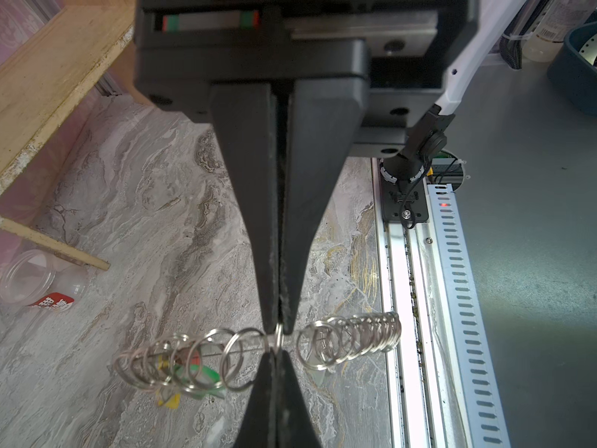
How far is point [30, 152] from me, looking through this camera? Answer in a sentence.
Point [30, 152] appears at a camera distance of 28.9 cm.
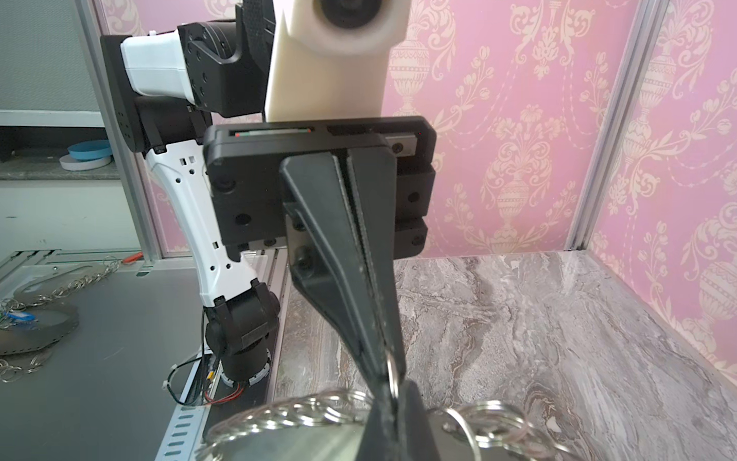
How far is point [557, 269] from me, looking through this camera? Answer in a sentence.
Point [557, 269] appears at a camera distance of 77.6 cm.
